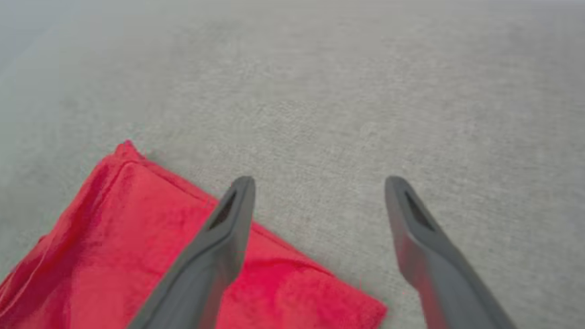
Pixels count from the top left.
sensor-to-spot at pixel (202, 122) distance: 288 millimeters
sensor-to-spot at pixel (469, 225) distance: 178 millimeters
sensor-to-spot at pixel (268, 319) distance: 165 millimeters
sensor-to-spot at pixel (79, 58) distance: 434 millimeters
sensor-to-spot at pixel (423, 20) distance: 299 millimeters
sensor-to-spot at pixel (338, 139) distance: 237 millimeters
